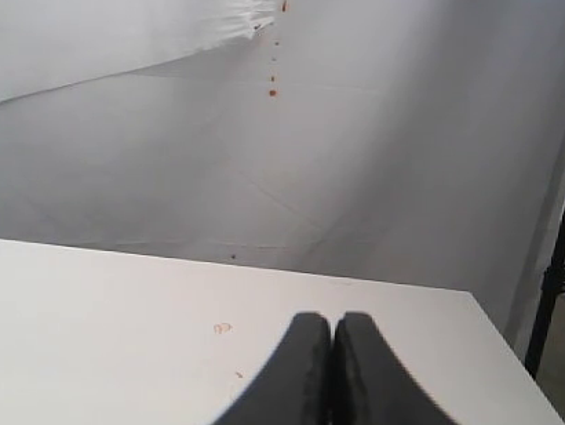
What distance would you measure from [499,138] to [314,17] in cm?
34.3

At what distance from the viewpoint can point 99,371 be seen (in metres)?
0.52

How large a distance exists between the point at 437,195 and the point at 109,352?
2.180 feet

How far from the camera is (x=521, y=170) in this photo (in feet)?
3.48

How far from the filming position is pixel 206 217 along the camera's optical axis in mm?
1050

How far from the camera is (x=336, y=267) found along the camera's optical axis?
3.601ft

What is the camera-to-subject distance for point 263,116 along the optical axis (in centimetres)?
100.9

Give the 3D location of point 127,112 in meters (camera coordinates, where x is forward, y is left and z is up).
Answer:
(0.980, 0.219, 0.142)

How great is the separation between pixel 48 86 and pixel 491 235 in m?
0.71

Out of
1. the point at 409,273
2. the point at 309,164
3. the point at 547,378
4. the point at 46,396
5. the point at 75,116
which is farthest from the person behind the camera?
the point at 547,378

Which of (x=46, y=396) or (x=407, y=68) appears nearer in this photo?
(x=46, y=396)

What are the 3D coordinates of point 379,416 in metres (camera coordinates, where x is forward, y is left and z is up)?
(0.081, -0.012, -0.024)

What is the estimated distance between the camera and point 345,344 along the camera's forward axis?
102 mm

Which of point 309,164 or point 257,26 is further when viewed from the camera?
point 309,164

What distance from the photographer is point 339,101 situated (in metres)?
1.01

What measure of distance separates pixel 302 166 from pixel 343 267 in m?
0.18

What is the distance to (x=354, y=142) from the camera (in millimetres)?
1033

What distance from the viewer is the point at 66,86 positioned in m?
0.96

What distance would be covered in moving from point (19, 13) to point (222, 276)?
0.48 metres

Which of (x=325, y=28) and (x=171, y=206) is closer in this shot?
(x=325, y=28)

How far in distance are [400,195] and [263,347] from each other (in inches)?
21.16

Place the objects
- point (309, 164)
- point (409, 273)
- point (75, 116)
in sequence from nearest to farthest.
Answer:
point (75, 116)
point (309, 164)
point (409, 273)

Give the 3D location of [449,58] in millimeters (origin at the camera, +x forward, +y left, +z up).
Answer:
(1002, -250, 230)
